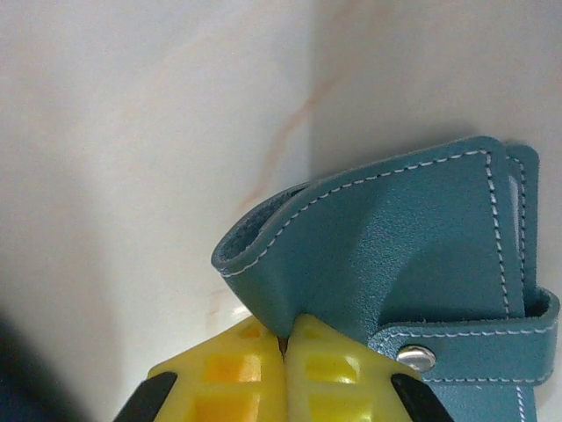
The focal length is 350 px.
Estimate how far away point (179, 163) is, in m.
0.096
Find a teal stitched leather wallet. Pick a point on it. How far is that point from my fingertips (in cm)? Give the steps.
Where the fingertips would meet: pixel (284, 334), depth ≈ 9.4 cm
Teal stitched leather wallet: pixel (405, 251), depth ≈ 8.5 cm
Ahead = object depth - fingertip depth = 8.5 - 9.4 = -0.9 cm
Right of the fingertips ≈ 3.0 cm
Down from the fingertips ≈ -2.4 cm
Distance = sqrt(ahead^2 + right^2 + down^2) = sqrt((-0.9)^2 + 3.0^2 + (-2.4)^2) = 3.9 cm
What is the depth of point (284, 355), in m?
0.071
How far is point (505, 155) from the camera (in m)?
0.074
